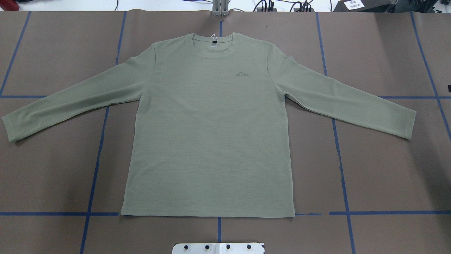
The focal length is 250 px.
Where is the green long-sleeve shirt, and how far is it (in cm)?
(210, 136), 84.6 cm
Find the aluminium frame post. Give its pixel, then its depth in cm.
(220, 8), 98.6 cm
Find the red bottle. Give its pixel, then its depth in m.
(6, 5), 1.118 m
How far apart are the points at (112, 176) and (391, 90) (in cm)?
103.6
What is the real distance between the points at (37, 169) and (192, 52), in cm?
66.6
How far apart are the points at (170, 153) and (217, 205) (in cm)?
22.9
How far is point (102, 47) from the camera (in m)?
0.975
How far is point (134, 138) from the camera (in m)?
0.838
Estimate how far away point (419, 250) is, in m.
0.732
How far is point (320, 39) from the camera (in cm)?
99.6
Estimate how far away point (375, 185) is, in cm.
79.4
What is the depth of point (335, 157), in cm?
82.3
